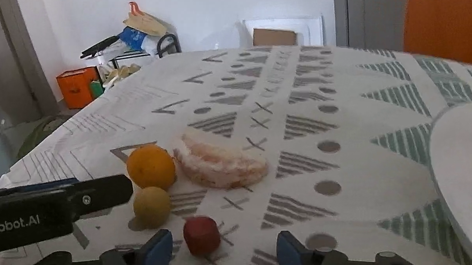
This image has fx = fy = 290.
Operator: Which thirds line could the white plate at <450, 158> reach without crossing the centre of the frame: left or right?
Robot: Right
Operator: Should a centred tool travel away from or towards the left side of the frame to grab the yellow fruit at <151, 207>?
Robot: Towards
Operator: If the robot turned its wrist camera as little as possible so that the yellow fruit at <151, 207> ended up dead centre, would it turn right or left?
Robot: Left
